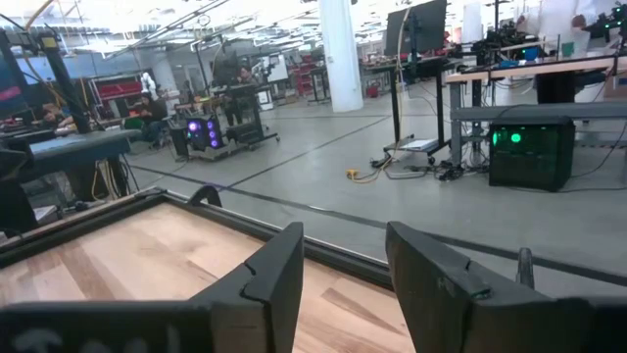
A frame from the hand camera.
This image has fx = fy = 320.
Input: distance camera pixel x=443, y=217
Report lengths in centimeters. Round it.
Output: About 225 cm from the camera.
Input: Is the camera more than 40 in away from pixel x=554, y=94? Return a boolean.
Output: true
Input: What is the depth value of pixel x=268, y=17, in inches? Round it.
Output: Somewhere near 224 in.
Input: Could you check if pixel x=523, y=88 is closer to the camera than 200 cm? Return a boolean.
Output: false
